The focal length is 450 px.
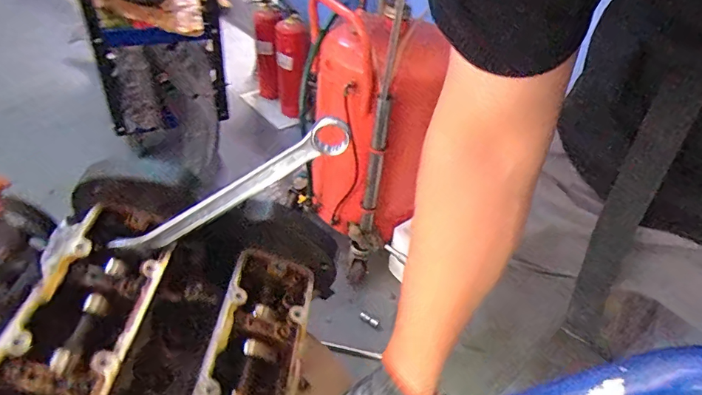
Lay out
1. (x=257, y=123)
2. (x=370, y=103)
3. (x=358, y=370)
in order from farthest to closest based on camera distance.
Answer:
(x=257, y=123) > (x=358, y=370) > (x=370, y=103)

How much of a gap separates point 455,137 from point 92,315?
0.350 m

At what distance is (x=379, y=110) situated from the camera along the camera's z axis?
1.022m

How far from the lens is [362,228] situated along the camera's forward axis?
1.263 m

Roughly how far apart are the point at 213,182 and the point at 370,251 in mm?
766

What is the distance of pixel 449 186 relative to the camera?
0.346m

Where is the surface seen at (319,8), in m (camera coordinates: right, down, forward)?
(-0.076, -0.455, 1.073)

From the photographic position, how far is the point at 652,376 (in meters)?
0.263

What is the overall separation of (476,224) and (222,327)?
248 mm

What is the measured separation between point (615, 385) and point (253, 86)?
2.001 m

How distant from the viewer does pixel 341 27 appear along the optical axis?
1.148m

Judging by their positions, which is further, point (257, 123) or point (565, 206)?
point (257, 123)

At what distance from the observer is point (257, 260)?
477 mm

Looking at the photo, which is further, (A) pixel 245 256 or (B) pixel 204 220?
(A) pixel 245 256

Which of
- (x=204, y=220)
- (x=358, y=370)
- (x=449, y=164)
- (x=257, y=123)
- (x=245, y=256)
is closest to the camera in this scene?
(x=449, y=164)

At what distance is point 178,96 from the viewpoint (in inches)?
62.57

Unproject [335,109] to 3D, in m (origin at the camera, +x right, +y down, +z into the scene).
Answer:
(-0.045, -0.249, 1.265)

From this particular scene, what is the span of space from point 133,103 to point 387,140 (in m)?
1.105

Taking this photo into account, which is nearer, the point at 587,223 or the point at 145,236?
the point at 145,236

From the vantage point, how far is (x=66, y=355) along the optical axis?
1.187ft

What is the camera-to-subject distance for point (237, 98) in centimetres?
179.8

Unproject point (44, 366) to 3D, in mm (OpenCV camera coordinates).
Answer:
(-237, 131, 345)

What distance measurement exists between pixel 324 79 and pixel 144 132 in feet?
2.461
